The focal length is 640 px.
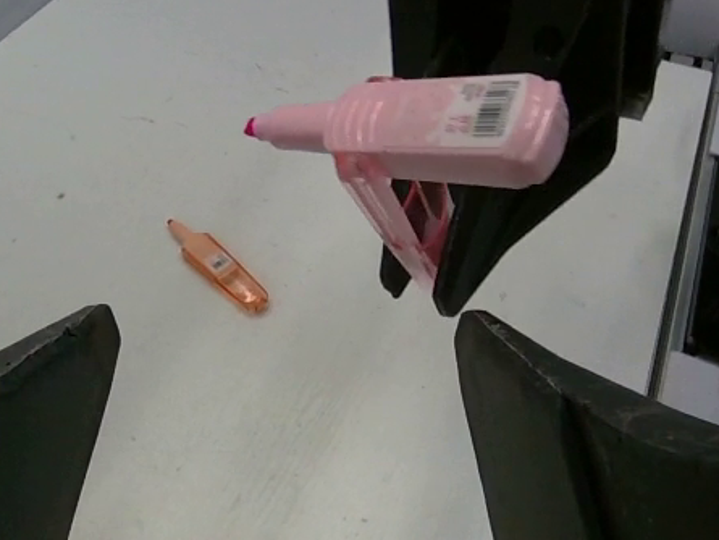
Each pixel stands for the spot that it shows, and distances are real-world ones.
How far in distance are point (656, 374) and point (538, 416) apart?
391 mm

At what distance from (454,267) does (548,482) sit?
0.302 feet

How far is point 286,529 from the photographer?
38.3cm

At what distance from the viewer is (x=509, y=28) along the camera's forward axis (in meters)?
0.161

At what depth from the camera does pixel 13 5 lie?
0.703 meters

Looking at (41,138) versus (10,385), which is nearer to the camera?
(10,385)

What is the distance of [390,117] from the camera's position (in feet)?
0.433

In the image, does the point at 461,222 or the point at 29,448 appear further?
the point at 461,222

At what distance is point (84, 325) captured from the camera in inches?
5.06

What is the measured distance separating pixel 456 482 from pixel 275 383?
5.26 inches

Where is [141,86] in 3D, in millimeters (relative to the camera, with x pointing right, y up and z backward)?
(-219, 184, -615)

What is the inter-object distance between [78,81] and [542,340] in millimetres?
506

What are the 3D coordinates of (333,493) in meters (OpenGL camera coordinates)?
(-0.016, -0.138, -0.396)

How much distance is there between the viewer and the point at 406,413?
0.427m

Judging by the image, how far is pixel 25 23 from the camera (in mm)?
681

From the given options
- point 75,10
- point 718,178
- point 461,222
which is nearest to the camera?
point 461,222

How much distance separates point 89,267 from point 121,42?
0.976 feet

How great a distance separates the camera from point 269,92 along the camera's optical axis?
1.998 ft

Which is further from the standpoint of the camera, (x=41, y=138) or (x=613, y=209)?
(x=41, y=138)

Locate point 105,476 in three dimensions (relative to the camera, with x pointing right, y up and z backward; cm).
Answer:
(-16.3, -13.2, -39.7)

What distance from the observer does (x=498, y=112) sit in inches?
4.71

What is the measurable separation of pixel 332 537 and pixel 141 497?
12.2cm

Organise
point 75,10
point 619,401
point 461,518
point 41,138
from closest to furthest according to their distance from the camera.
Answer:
point 619,401 → point 461,518 → point 41,138 → point 75,10
